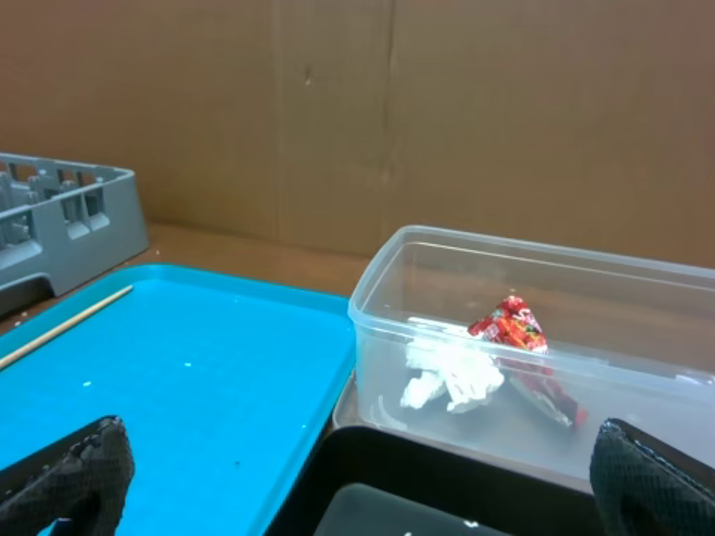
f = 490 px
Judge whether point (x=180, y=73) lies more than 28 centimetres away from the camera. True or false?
True.
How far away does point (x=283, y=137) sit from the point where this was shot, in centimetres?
About 62.7 centimetres from the camera.
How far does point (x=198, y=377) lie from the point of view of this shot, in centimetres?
Estimated at 40.2 centimetres.
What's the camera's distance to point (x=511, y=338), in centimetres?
41.0 centimetres from the camera.
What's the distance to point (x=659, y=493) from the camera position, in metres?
Roughly 0.074 metres from the viewpoint.
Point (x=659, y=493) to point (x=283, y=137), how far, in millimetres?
606 millimetres
